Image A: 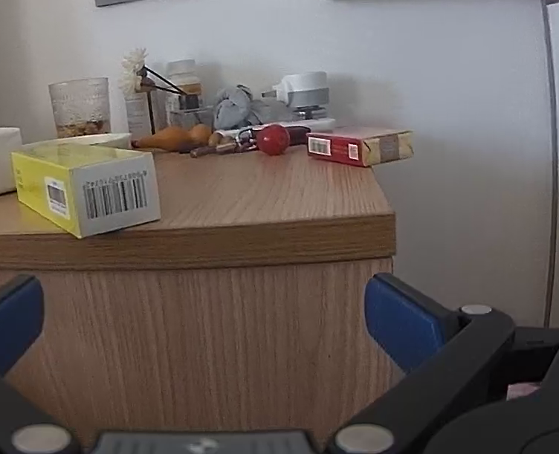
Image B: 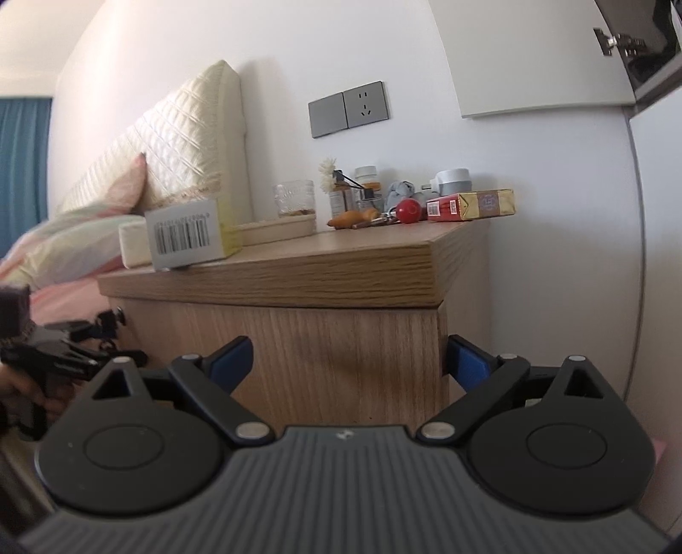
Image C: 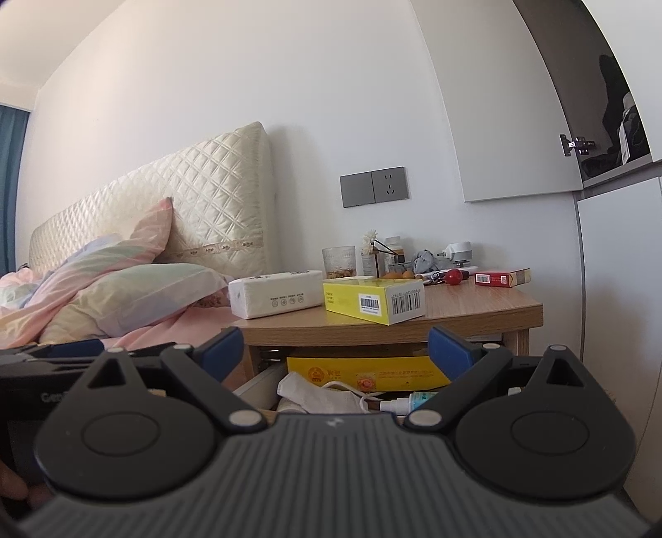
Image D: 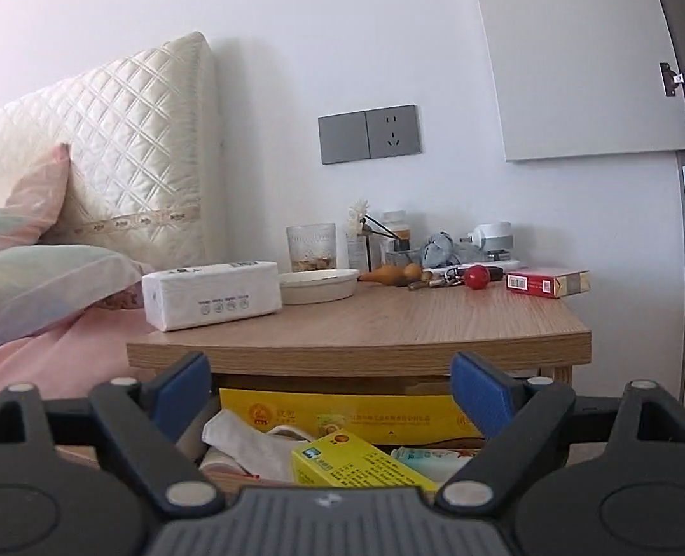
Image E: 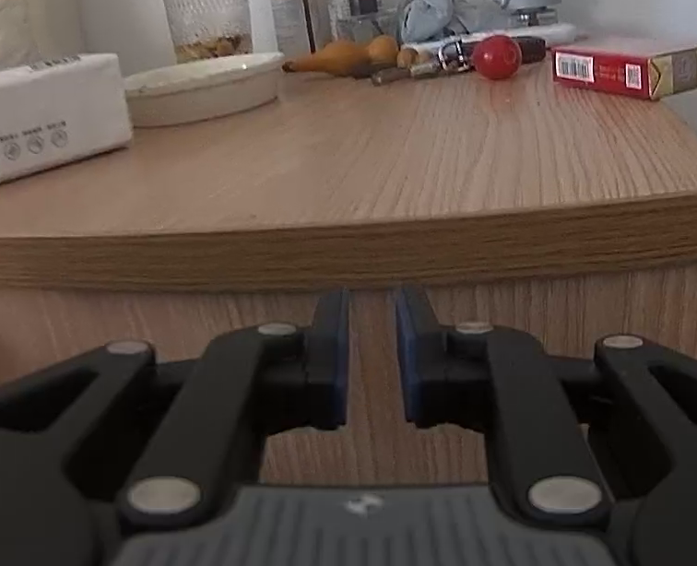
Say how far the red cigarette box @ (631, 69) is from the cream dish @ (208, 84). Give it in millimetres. About 257 mm
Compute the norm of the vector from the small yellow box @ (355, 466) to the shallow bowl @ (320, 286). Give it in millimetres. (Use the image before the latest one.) About 278 mm
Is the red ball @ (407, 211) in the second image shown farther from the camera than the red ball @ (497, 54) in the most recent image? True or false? False
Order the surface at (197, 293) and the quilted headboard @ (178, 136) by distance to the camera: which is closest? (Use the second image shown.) The surface at (197, 293)
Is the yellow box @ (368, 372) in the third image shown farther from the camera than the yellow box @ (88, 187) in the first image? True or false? True
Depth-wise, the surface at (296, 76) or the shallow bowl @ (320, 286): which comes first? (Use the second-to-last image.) The shallow bowl @ (320, 286)
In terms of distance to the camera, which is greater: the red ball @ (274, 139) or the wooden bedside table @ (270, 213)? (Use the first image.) The red ball
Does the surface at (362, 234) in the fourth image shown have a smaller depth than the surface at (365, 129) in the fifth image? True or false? False
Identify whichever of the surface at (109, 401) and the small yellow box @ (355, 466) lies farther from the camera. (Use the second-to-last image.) The small yellow box @ (355, 466)
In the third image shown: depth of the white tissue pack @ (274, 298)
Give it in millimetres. About 440 mm
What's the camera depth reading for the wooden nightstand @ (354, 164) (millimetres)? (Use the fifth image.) About 276 mm
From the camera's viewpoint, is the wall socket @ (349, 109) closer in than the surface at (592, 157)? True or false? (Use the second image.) False
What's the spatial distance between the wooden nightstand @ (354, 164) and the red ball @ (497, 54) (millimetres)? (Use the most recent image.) About 180 mm
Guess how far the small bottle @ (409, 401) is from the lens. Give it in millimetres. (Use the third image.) About 327 mm
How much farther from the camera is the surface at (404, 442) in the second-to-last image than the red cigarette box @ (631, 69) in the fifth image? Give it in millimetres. 97 mm
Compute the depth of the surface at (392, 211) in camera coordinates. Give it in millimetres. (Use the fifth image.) About 219 mm
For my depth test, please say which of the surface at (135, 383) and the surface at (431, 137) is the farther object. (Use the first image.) The surface at (431, 137)
